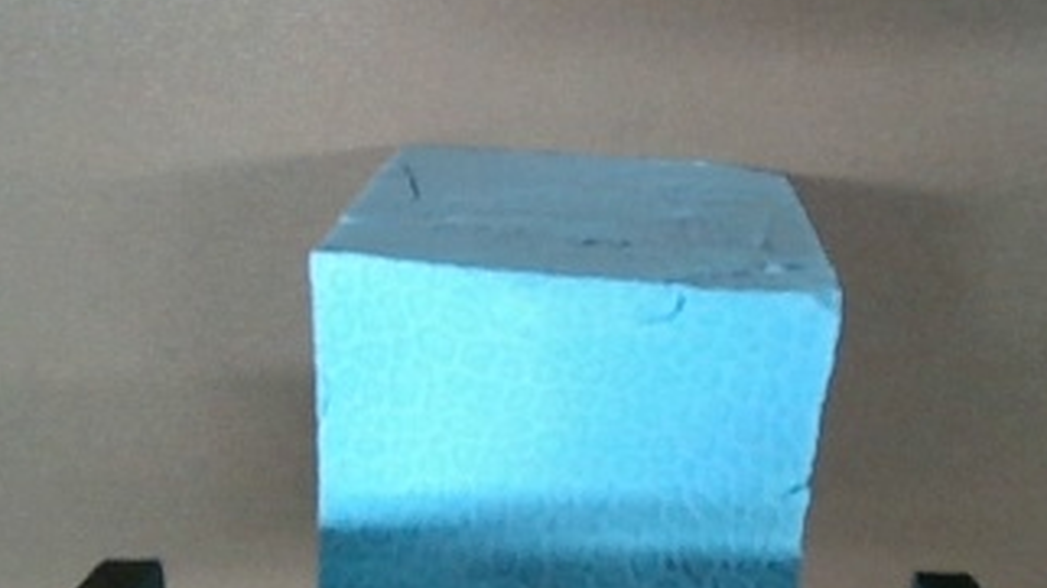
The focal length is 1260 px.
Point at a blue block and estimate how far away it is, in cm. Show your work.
Position in the image: (577, 349)
Edges: (320, 427), (809, 464)
Size in pixels = sqrt((809 - 320)^2 + (464 - 427)^2) = 490 px
True size: about 5.3 cm
Distance = focal length * true size / size in pixels = 1260 * 5.3 / 490 = 13.6 cm
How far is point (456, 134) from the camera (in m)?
0.197
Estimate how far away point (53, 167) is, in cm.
19.9
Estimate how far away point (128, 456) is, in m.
0.209
